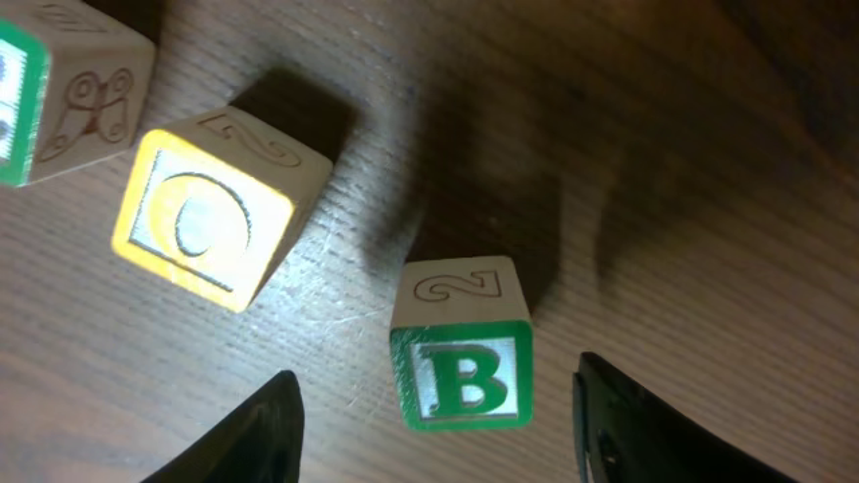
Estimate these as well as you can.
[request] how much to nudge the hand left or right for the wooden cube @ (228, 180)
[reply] 3.6 cm to the left
